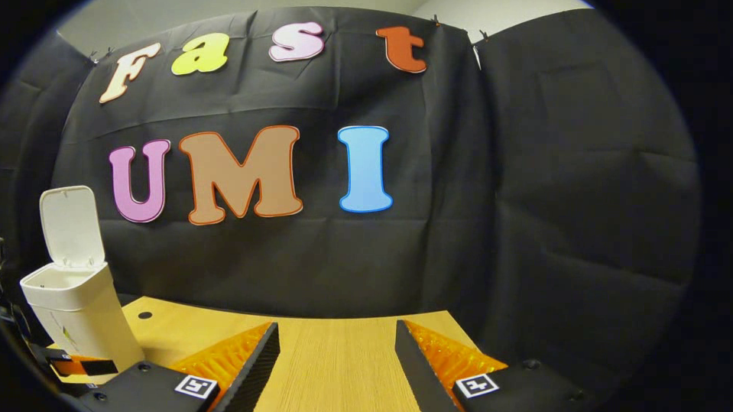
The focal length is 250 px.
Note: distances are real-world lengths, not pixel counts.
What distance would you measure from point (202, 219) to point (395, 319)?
0.68m

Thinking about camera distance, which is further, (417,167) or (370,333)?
(417,167)

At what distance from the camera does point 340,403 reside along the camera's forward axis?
1.045 feet

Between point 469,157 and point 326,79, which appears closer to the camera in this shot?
point 326,79

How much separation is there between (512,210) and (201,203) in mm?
1015

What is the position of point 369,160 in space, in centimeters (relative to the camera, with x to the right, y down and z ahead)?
(1.2, -15.6, 73.9)

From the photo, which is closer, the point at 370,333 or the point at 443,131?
the point at 370,333

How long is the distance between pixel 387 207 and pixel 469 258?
0.36 meters

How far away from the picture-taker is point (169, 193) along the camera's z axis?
620mm

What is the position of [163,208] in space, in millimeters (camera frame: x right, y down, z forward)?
(-646, -16, 616)

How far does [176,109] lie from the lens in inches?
24.11

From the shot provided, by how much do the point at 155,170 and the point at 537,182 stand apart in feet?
4.12

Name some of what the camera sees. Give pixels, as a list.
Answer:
- bin (78, 309)

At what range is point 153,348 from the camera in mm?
349

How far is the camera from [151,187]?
602mm

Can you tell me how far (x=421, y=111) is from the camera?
780 millimetres

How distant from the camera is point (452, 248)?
2.583 feet

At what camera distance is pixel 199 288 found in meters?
0.65
